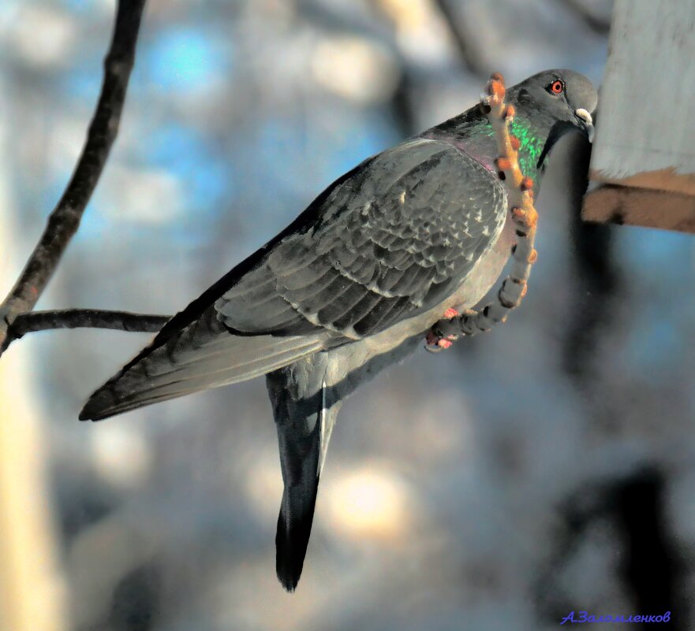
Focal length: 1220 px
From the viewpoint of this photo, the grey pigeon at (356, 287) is 22 inches away.
